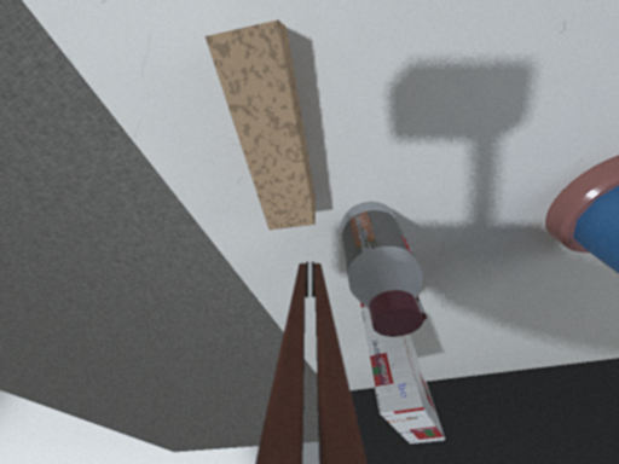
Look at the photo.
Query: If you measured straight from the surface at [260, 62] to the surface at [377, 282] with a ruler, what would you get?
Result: About 5.4 inches
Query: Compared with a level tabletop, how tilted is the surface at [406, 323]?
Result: About 0 deg
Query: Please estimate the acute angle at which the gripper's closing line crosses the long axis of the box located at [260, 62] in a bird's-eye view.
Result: About 81 deg
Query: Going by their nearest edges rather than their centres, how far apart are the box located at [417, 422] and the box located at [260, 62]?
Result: About 5.4 inches
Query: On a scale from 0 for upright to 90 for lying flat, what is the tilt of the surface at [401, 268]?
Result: About 31 deg
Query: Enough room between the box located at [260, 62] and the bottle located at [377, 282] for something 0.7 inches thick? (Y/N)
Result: Y
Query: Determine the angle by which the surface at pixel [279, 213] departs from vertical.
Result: About 90 deg
